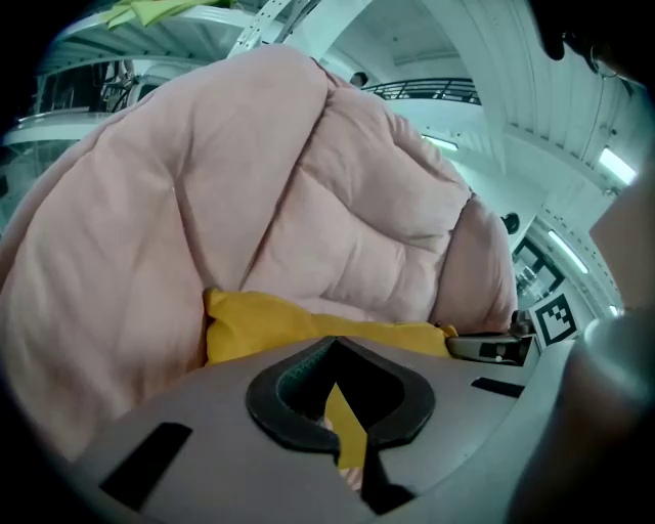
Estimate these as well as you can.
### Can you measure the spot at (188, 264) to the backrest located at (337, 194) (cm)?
About 20.0 cm.

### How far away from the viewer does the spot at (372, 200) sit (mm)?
About 227 mm.

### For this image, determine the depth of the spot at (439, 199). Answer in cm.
About 24.2 cm.

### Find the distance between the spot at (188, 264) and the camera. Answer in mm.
About 110 mm.

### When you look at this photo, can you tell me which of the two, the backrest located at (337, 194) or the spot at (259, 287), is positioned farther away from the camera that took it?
The backrest located at (337, 194).

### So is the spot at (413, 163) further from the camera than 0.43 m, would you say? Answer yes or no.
No.

